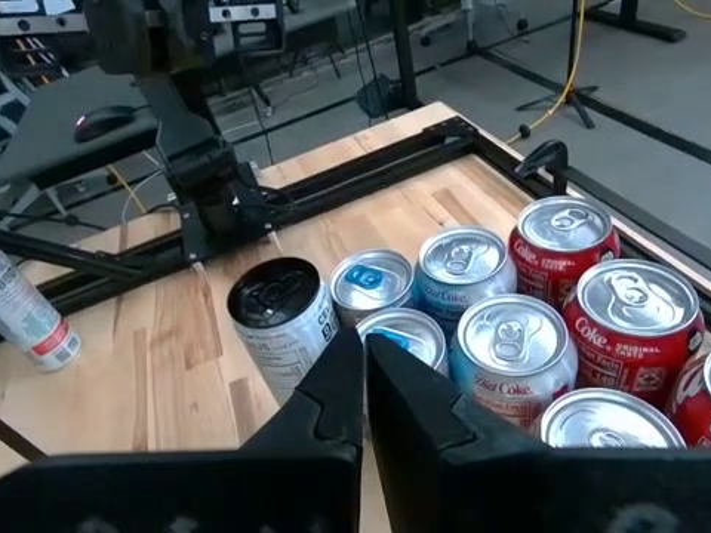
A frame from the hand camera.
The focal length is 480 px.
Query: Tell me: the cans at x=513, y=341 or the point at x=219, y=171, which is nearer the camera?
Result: cans at x=513, y=341
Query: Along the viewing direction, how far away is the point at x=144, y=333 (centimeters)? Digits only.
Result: 56.3
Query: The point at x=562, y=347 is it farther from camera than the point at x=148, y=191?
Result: No
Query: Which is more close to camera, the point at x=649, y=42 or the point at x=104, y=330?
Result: point at x=104, y=330
